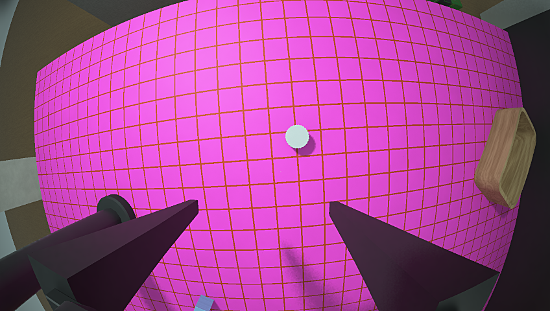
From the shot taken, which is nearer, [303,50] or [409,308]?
[409,308]

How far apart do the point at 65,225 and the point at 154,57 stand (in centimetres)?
43.5

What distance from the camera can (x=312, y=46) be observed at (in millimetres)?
277

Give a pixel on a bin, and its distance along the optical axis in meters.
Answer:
[500,155], 0.233 meters

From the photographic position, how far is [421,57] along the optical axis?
10.67 inches

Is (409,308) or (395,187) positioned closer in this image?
(409,308)

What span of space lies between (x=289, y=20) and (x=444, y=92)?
0.28 metres

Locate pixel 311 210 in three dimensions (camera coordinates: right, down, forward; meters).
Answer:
(0.052, 0.077, 0.297)

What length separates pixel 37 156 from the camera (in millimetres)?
308

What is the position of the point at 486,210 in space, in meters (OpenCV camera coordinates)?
(0.441, 0.114, 0.289)

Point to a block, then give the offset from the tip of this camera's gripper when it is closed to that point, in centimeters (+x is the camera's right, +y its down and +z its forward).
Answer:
[203, 304], offset (-11.1, 21.3, 13.7)

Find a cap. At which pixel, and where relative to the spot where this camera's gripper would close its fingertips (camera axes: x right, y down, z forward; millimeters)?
(297, 136), offset (37, -63, 109)

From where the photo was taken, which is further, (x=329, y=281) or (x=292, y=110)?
(x=329, y=281)

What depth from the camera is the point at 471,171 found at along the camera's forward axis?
11.18 inches

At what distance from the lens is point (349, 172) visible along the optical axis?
0.953 ft

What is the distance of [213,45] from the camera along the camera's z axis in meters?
0.28

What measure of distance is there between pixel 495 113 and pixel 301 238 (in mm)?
456

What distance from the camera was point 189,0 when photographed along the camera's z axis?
0.897ft

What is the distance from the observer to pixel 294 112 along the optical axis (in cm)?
28.6

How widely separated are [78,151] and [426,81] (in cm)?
63.5
